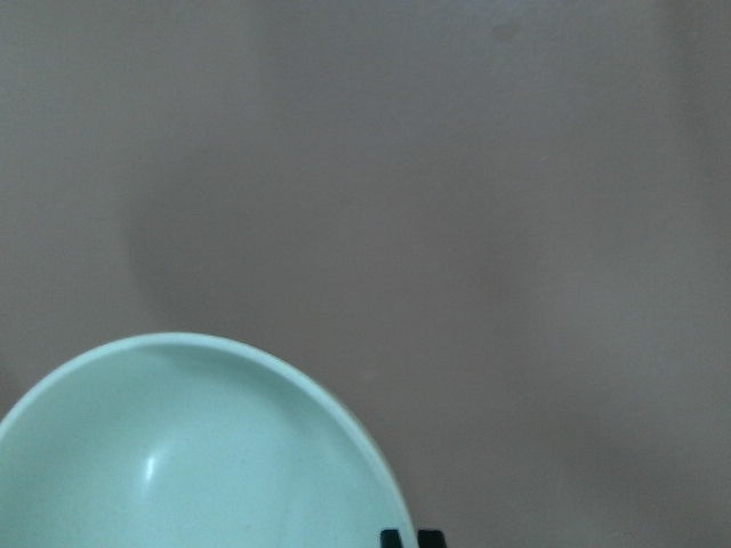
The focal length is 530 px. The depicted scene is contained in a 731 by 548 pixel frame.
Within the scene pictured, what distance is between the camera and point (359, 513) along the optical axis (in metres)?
0.190

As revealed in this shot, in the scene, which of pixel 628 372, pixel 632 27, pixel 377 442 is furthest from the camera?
pixel 377 442

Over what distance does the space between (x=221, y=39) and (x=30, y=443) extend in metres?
0.207

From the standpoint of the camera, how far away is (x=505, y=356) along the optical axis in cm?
26.7

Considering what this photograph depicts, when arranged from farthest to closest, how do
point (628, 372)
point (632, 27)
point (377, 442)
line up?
point (377, 442)
point (628, 372)
point (632, 27)

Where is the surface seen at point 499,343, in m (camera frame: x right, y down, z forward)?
(0.067, 0.036, 0.267)

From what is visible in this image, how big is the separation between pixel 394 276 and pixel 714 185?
153 millimetres

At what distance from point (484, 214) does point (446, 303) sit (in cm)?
4.9

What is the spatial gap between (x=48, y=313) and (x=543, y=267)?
0.289 meters

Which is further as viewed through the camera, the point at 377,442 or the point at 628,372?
the point at 377,442

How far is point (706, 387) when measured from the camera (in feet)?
0.820

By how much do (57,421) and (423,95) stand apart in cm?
21.0

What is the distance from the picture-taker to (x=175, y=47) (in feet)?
0.923

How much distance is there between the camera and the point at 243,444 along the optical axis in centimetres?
19.9

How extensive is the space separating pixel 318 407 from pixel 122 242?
0.567ft

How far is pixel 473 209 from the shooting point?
0.260 meters

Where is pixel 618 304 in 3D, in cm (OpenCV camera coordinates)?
(12.1, 1.5, 25.3)

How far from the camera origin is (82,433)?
0.196 m

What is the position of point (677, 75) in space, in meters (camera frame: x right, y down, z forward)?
(0.139, -0.088, 0.235)

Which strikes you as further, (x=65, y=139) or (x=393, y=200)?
(x=65, y=139)

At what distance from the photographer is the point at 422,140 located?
26.1 centimetres

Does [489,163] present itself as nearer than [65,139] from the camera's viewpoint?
Yes

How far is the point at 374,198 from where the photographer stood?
10.63 inches
